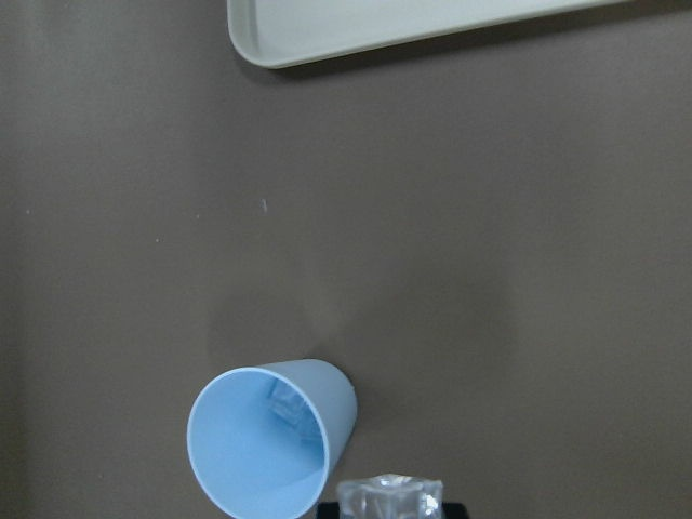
The held cube at x=389, y=498 has a depth from the camera of 14 centimeters.
Judging by eye, the cup at x=269, y=438 is 30 centimeters from the camera.
Pixel x=170, y=337 has a depth from the camera of 35 centimeters.
Weighing pixel x=345, y=384 against pixel x=63, y=32 for camera distance, the nearer is pixel x=345, y=384.
The actual distance between the held cube at x=389, y=498 and the cup at x=269, y=438 is close to 18 centimeters.
Pixel x=500, y=479 lies at roughly 28 centimeters from the camera.
